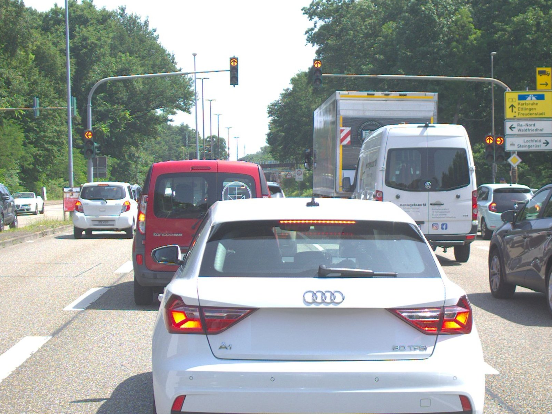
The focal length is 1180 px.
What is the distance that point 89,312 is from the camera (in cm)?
1356

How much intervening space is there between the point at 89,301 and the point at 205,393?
9446 millimetres

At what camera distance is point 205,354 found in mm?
5755

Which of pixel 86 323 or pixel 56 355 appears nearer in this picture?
pixel 56 355

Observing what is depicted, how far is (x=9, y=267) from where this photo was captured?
67.4 ft

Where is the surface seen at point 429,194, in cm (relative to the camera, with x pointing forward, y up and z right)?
(2201, 24, 284)

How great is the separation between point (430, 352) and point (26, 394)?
3686mm

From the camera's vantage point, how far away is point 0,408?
7.83 meters

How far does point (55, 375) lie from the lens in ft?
29.8

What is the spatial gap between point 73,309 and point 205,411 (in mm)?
8396

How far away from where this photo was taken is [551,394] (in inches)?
337

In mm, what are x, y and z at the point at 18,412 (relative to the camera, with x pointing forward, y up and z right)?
(7794, -1347, -1704)

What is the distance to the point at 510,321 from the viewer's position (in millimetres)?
13313

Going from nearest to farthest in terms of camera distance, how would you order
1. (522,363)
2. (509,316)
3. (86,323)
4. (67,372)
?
(67,372) → (522,363) → (86,323) → (509,316)

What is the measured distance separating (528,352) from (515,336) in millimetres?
1164

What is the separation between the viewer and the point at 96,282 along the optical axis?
1759 centimetres

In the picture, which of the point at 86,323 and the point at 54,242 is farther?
the point at 54,242

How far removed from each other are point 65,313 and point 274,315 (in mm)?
8184

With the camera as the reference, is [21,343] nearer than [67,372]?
No

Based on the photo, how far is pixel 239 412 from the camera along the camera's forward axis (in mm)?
5644

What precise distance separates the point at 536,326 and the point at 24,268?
34.3 feet

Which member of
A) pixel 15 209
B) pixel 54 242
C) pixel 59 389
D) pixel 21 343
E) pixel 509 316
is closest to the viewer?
pixel 59 389

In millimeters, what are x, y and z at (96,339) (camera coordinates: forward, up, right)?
(11358, -1265, -1733)
